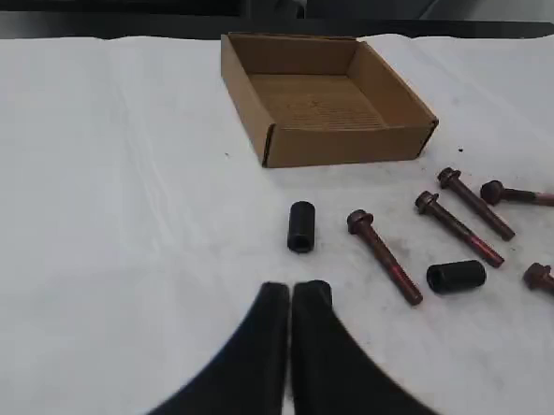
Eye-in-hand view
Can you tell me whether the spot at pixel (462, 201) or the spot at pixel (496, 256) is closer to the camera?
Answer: the spot at pixel (496, 256)
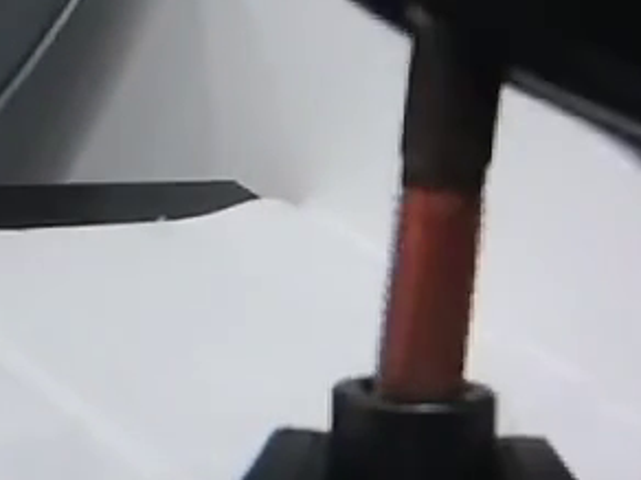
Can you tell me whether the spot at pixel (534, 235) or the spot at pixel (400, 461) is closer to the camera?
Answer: the spot at pixel (400, 461)
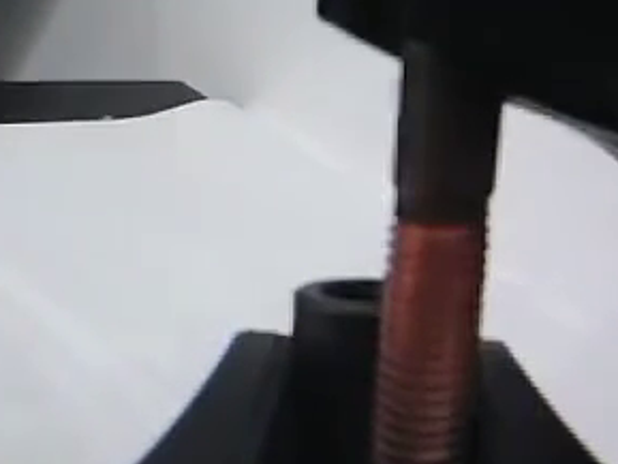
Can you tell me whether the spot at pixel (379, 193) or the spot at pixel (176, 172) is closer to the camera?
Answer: the spot at pixel (176, 172)
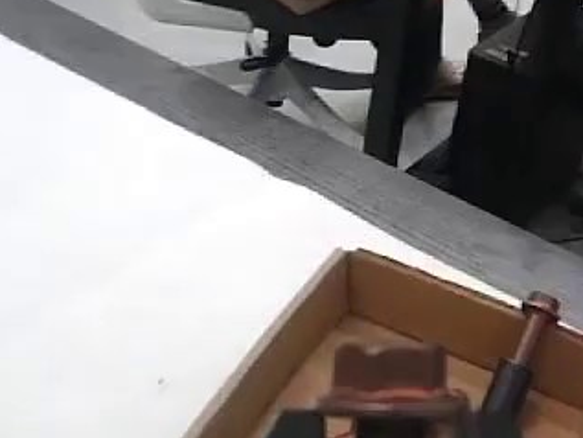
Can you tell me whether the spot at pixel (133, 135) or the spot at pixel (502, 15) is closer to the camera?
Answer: the spot at pixel (133, 135)
